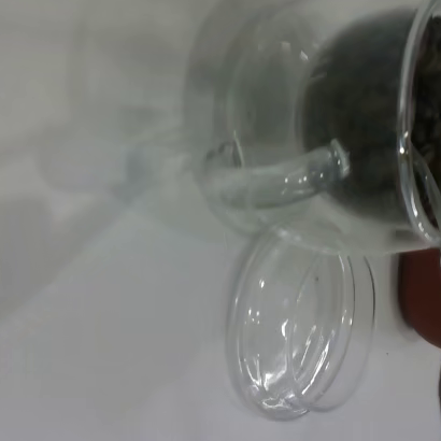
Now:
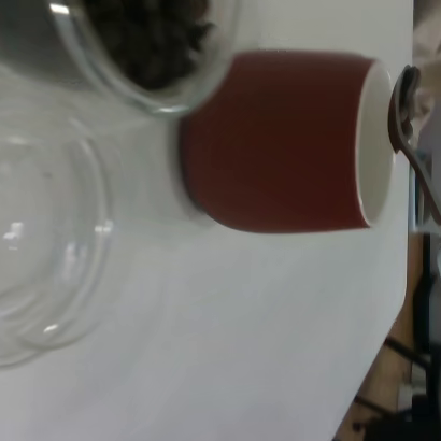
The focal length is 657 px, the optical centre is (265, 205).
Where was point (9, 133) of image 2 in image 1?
[299, 245]
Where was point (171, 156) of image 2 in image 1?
[395, 277]
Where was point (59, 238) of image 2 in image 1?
[316, 328]
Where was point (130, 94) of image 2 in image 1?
[423, 227]
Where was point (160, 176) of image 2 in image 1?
[385, 292]
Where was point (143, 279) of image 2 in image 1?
[364, 376]
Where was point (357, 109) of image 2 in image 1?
out of view
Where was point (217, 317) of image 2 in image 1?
[413, 427]
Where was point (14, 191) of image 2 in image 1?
[295, 287]
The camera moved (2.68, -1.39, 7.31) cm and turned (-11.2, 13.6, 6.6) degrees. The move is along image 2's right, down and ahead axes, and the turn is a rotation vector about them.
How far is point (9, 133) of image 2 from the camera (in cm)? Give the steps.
Same point in image 1: (299, 245)
Lens distortion: small
With the camera's turn undone = (299, 245) rotated by (11.2, -13.6, -6.6) degrees = (138, 120)
Disparity in x = 138 - 9 = 129 px
Pixels from centre = 138 - 265 = -127 px
Depth = (focal length × move right - pixels from centre × move ahead) / disparity = (657 × 2.68 - (-127) × 7.31) / 129 = (1760.76 - (-928.37)) / 129 = 2689.13 / 129 = 20.8 cm
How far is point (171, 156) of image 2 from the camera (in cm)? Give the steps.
Same point in image 1: (395, 277)
Lens distortion: small
With the camera's turn undone = (395, 277) rotated by (11.2, -13.6, -6.6) degrees = (237, 141)
Disparity in x = 237 - 171 = 66 px
Pixels from centre = 237 - 265 = -28 px
Depth = (focal length × move right - pixels from centre × move ahead) / disparity = (657 × 2.68 - (-28) × 7.31) / 66 = (1760.76 - (-204.68)) / 66 = 1965.44 / 66 = 29.8 cm
